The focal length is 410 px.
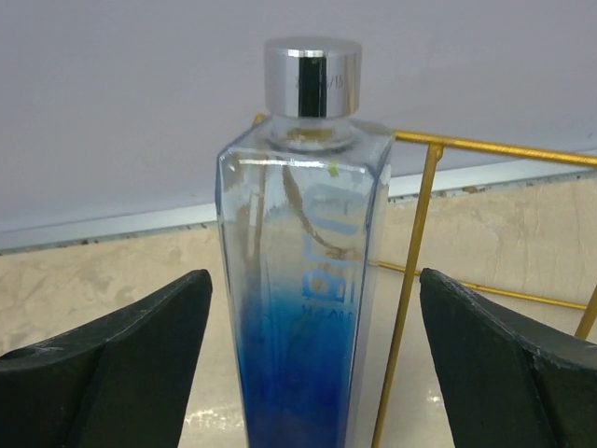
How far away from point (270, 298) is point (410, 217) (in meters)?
0.250

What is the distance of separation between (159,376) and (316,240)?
0.069m

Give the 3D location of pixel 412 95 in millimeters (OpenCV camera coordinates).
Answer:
(87, -97, 304)

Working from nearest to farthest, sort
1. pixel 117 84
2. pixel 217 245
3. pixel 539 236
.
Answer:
1. pixel 117 84
2. pixel 539 236
3. pixel 217 245

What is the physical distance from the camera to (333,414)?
0.191 metres

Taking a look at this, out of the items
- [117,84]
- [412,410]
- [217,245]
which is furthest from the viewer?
[217,245]

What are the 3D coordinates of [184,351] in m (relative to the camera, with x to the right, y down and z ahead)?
(-0.031, 0.034, 0.110)

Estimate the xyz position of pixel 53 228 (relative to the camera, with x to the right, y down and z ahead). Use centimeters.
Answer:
(-27.3, 0.5, 46.1)

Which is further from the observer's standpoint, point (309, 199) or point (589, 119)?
point (589, 119)

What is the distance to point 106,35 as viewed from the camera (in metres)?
0.243

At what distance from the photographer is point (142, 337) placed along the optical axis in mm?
89

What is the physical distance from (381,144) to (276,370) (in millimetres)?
107

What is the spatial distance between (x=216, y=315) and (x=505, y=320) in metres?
0.325

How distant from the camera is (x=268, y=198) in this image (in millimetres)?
143

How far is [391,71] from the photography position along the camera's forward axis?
0.280 m

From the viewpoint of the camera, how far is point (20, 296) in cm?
43.6

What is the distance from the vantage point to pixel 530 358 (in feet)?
0.227

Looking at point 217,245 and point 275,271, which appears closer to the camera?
point 275,271

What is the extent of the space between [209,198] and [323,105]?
0.297 metres

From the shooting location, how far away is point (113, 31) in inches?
9.47

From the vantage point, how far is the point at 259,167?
0.463 feet

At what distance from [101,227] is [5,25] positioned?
24.3cm

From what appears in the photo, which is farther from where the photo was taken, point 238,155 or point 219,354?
point 219,354
